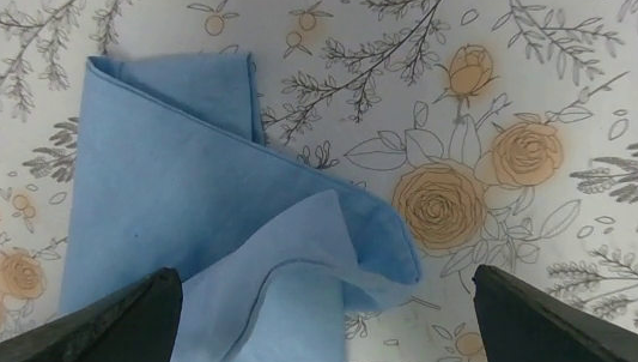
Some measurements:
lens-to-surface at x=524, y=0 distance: 192 millimetres.
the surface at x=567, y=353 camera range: 88 millimetres.
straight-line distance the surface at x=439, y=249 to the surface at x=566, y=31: 98 millimetres.
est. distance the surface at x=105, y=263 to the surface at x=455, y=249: 159 millimetres.
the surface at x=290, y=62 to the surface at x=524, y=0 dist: 93 millimetres.
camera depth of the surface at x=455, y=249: 219 millimetres.
